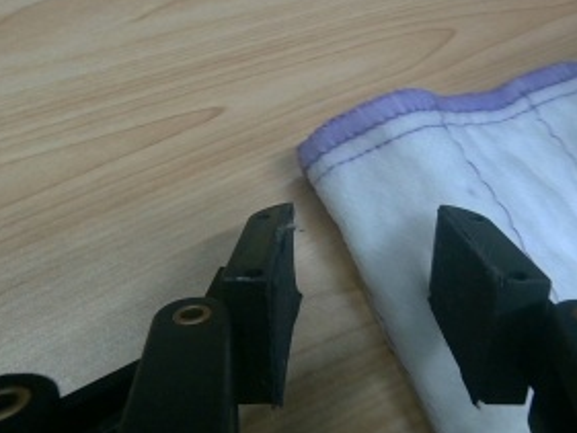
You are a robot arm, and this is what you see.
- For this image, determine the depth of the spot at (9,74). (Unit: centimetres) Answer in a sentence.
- The depth of the spot at (9,74) is 13.8 cm.
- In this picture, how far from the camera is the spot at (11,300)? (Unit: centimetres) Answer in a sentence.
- The spot at (11,300) appears at a camera distance of 10.5 cm.
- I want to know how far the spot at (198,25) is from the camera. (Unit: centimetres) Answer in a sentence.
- Relative to the camera, the spot at (198,25) sits at a depth of 15.7 cm.
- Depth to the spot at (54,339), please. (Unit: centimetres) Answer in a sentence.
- The estimated depth of the spot at (54,339) from the camera is 10.2 cm.
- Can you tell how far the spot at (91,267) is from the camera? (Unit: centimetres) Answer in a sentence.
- The spot at (91,267) appears at a camera distance of 11.1 cm.
